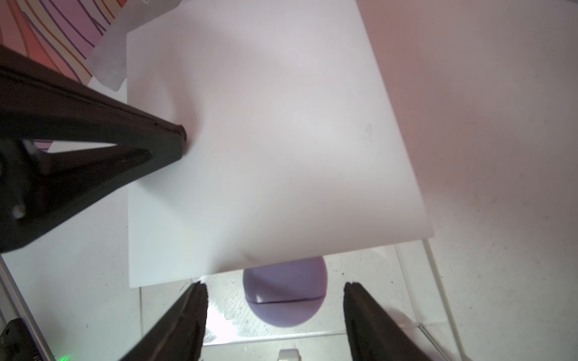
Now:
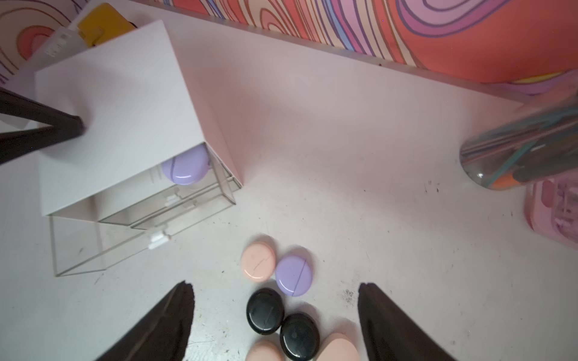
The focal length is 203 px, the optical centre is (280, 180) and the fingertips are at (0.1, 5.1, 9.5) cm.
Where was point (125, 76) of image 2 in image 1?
[252, 46]
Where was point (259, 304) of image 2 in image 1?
out of view
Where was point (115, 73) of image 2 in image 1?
[237, 40]
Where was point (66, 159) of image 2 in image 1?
[161, 194]
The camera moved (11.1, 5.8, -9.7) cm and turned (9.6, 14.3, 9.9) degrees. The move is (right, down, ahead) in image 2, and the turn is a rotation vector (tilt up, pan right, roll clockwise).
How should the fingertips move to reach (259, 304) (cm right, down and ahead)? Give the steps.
Same point in image 1: out of view, so can't triangulate
Depth ≈ 25.8 cm
Right of the camera ≈ -2.5 cm
Down from the camera ≈ 14.8 cm
Offset = (right, down, depth) - fingertips = (-2.5, 14.8, 25.8) - (0.1, 5.1, 9.5) = (-2.6, 9.7, 16.3) cm
Between the fingers? no
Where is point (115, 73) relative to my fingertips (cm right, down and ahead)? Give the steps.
Same point in image 1: (237, 40)
Lens distortion: small
Corrected for the turn = (237, 40) rotated by (-9.6, -14.3, -9.9) degrees = (165, 88)
Disparity in x = 165 - 115 = 50 px
Pixels from centre = 165 - 280 = -115 px
Depth = (focal length * move right - pixels from centre * move ahead) / disparity = (203 * 11.1 - (-115) * (-9.7)) / 50 = (2253.3 - 1115.5) / 50 = 1137.8 / 50 = 22.8 cm
Right of the camera ≈ -18.5 cm
Down from the camera ≈ -11.3 cm
Offset = (right, down, depth) - fingertips = (-18.5, -11.3, 22.8) - (0.1, 5.1, 9.5) = (-18.6, -16.4, 13.3) cm
Between the fingers? no
